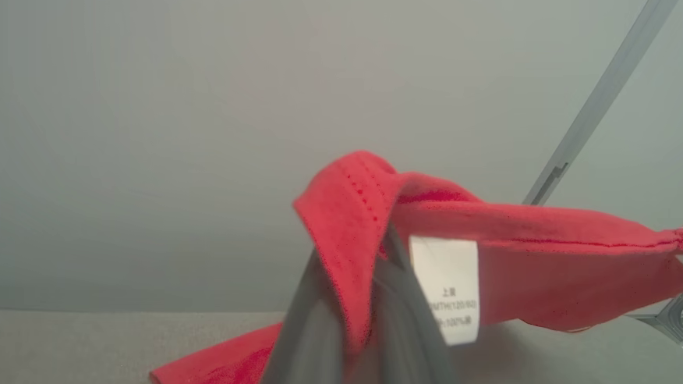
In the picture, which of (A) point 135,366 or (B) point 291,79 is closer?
(A) point 135,366

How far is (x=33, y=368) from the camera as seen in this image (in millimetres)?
224

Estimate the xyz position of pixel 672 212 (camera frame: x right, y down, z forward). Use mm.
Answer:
(758, 51, 840)

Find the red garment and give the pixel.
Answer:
(550,262)

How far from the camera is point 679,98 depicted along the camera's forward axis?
25.59 inches

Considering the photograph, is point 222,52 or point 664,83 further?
point 664,83

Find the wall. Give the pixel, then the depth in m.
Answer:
(177, 42), 0.361 m

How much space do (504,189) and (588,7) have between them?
12.06 inches

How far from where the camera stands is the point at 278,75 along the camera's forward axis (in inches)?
16.47

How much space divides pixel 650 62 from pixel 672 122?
17.1cm

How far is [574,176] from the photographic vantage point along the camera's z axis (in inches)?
26.94

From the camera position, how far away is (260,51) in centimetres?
39.4

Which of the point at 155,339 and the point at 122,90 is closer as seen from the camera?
the point at 155,339

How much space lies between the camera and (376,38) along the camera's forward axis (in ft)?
1.407

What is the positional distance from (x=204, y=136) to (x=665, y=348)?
652 mm

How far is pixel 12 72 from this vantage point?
327mm

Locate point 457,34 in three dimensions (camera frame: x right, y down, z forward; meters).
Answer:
(0.142, -0.194, 0.460)

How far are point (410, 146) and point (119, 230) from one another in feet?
1.254

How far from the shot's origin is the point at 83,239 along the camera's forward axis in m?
0.463
